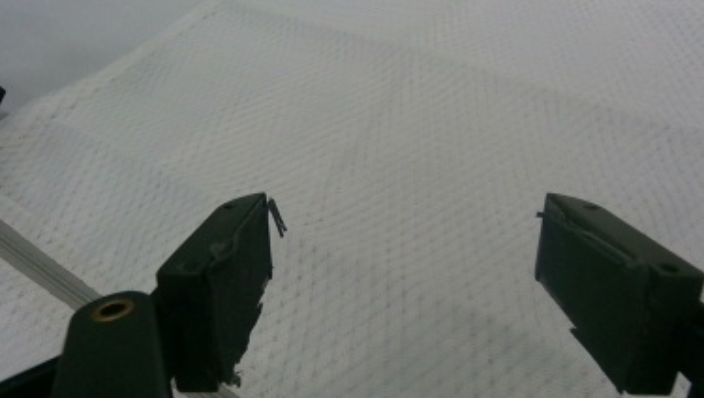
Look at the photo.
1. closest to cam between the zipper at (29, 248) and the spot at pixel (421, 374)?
The nearer one is the spot at pixel (421, 374).
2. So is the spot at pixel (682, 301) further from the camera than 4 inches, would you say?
nope
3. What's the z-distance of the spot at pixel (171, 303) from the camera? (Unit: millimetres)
It's 70 millimetres away.
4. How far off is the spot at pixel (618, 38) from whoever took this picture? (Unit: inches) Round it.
The depth is 11 inches.
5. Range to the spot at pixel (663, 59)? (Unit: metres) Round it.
Close to 0.27 metres.
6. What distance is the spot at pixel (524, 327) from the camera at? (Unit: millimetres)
Roughly 168 millimetres from the viewpoint.
